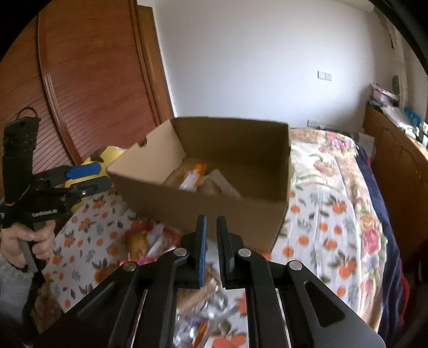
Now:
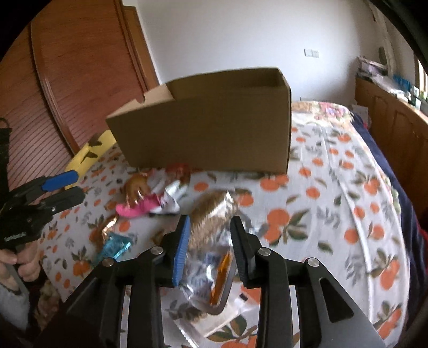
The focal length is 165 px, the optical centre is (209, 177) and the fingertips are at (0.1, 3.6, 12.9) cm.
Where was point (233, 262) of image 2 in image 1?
[209, 329]
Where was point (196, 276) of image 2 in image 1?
[183, 333]
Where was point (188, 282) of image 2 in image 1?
[177, 335]
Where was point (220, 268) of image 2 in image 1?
[199, 332]
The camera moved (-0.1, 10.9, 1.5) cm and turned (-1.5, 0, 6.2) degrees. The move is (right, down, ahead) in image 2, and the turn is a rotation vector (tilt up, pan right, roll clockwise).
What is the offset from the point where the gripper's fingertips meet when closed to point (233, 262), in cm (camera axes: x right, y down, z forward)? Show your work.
In image 1: (209, 329)
Lens distortion: too large to triangulate
Estimated depth: about 12.8 cm
Right of the camera: about 2.0 cm
Down from the camera: about 7.4 cm
Offset = (right, down, depth) - fingertips = (2.0, 7.4, 12.8) - (0.1, 3.6, 12.9) = (1.9, 3.8, -0.1) cm
Between the fingers? no
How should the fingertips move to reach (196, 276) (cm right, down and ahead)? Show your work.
In image 1: (183, 333)
Lens distortion: too large to triangulate
Estimated depth: about 12.6 cm
Right of the camera: about -1.2 cm
Down from the camera: about 8.8 cm
Offset = (right, down, depth) - fingertips = (-1.2, 8.8, 12.6) - (0.1, 3.6, 12.9) = (-1.3, 5.2, -0.3) cm
Between the fingers? no
